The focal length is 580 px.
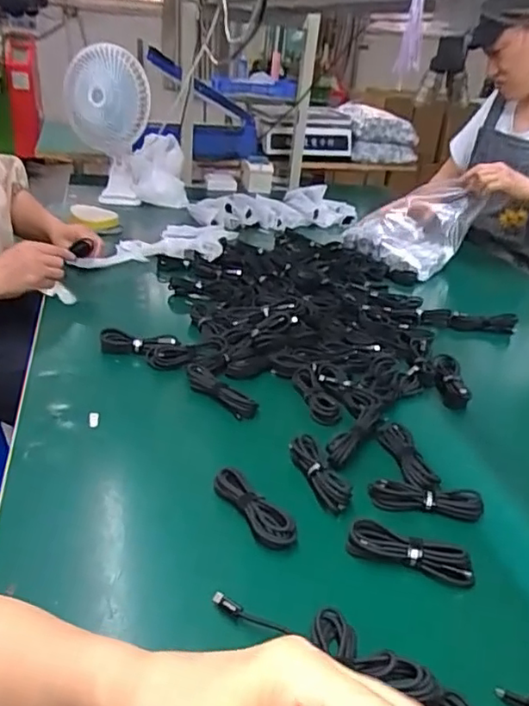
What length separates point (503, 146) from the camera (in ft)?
4.757

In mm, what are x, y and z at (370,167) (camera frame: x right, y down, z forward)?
(341, -591, 2013)

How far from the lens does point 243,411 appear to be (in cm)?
70.8

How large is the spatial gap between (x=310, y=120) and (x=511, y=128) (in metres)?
0.658

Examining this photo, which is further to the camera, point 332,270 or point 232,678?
point 332,270

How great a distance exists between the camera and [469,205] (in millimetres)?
1383

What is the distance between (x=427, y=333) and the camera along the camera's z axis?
0.956 m

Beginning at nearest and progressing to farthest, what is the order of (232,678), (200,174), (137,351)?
(232,678)
(137,351)
(200,174)

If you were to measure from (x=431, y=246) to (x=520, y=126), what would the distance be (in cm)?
42.4

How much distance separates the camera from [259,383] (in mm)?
796

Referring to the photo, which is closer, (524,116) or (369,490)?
(369,490)

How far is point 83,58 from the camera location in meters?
1.373

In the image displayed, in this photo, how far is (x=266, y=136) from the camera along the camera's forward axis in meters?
1.944

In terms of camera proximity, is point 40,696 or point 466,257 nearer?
point 40,696

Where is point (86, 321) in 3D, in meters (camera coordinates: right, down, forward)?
(-0.281, -0.046, 0.916)

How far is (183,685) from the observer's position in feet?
0.640

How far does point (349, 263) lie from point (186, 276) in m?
0.351

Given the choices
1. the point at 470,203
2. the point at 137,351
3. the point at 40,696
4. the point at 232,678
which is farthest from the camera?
the point at 470,203

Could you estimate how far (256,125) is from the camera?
6.418 ft

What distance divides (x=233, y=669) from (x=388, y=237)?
1179mm

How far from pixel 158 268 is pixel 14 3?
1.519ft

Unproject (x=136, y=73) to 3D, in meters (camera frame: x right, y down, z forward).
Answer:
(-0.304, -0.646, 1.459)

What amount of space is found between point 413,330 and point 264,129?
1.220 m
